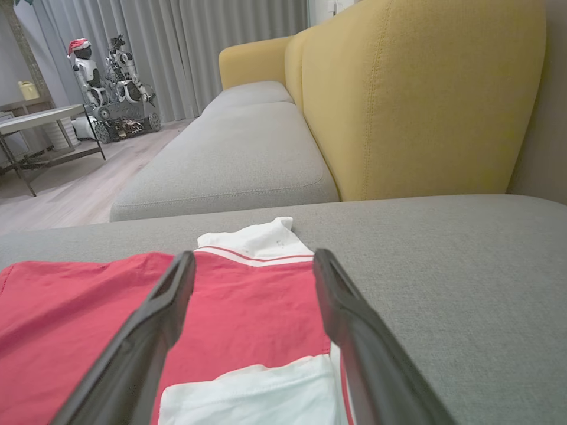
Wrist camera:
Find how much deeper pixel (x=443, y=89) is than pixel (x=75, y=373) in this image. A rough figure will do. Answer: 29 centimetres.
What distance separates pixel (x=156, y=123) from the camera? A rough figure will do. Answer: 321 centimetres.
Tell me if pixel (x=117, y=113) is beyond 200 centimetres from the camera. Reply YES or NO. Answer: YES.
